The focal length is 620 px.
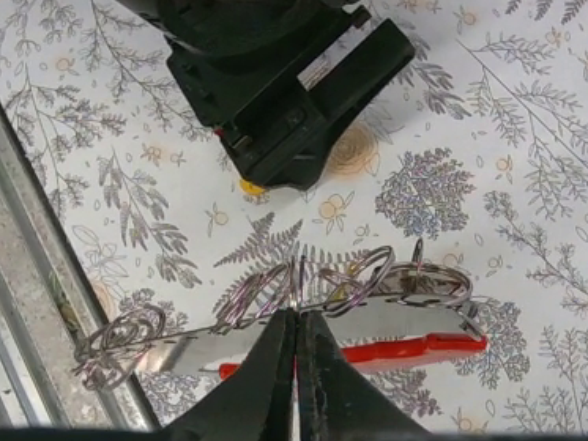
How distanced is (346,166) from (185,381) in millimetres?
166

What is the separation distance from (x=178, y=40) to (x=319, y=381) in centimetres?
19.7

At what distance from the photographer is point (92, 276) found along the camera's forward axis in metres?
0.383

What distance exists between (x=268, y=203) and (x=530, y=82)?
190 millimetres

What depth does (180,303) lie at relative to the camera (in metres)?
0.375

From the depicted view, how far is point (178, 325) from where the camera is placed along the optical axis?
37.2 cm

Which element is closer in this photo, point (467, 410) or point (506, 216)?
point (467, 410)

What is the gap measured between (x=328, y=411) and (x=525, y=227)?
1.063ft

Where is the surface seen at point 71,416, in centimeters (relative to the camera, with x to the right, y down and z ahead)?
(-13.1, 11.6, 35.9)

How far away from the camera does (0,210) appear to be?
0.400 meters

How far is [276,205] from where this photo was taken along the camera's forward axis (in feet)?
1.281

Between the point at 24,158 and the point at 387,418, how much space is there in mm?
390

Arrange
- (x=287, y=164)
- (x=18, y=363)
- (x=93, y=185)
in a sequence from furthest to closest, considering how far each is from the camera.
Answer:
(x=93, y=185)
(x=18, y=363)
(x=287, y=164)

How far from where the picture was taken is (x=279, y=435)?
76 millimetres

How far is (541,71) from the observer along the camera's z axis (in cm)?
40.8

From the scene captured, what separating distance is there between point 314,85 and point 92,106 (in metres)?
0.190

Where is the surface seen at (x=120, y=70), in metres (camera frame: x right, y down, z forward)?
(-0.118, -0.102, 0.425)

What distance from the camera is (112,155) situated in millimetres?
407

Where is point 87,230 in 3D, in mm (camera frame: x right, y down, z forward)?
(-131, 7, 392)

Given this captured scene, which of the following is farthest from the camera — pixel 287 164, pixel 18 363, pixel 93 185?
pixel 93 185

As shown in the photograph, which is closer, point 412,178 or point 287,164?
point 287,164

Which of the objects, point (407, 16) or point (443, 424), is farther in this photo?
point (407, 16)

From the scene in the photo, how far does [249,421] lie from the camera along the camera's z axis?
81 millimetres
